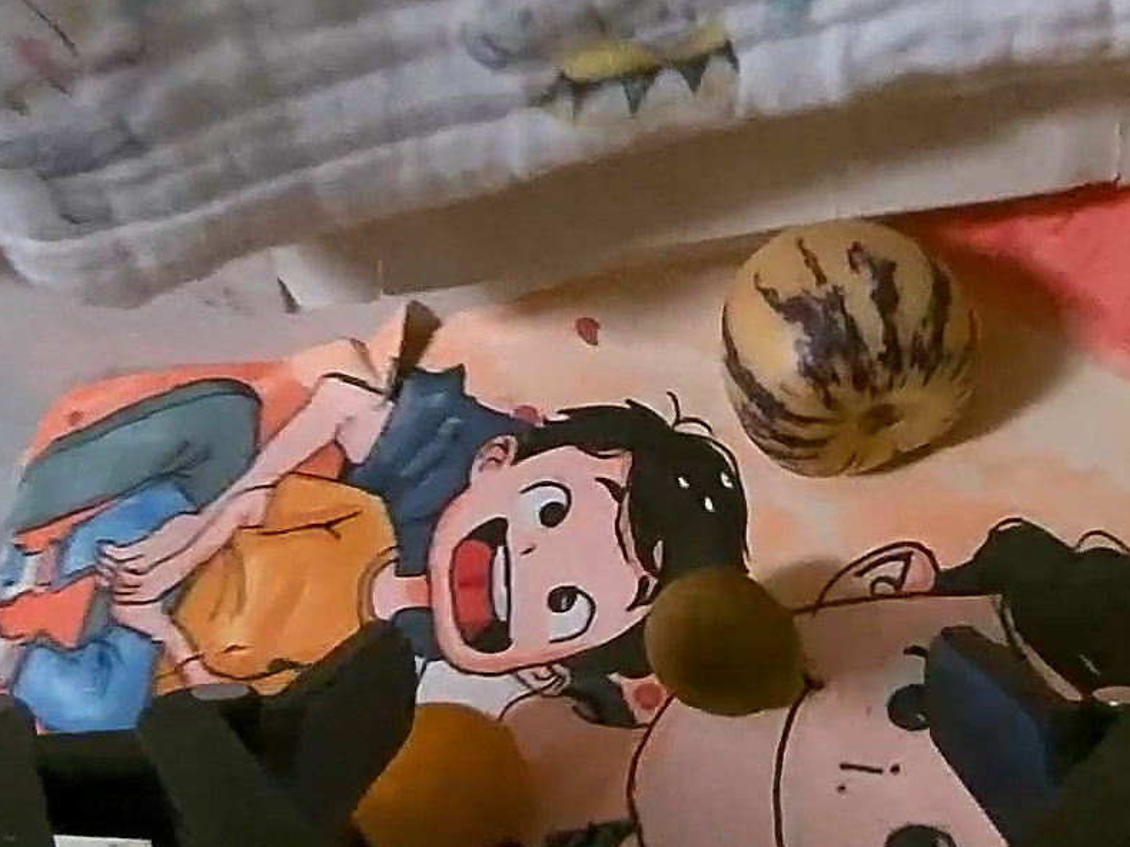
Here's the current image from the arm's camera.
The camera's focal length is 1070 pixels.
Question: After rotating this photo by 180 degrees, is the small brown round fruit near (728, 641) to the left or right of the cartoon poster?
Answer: right

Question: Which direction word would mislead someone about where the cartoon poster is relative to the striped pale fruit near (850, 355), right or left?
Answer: left

